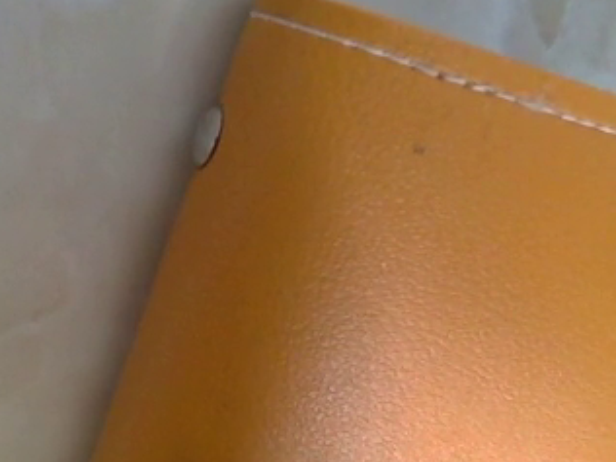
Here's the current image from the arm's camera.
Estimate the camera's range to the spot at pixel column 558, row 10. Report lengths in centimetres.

12 cm

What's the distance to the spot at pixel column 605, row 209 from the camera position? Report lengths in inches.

4 in

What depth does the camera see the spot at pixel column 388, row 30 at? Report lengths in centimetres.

7 cm

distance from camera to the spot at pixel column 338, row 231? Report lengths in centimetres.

8 cm

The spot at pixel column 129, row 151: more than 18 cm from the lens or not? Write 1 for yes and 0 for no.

0

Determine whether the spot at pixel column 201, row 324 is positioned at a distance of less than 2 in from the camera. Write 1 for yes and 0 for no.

0

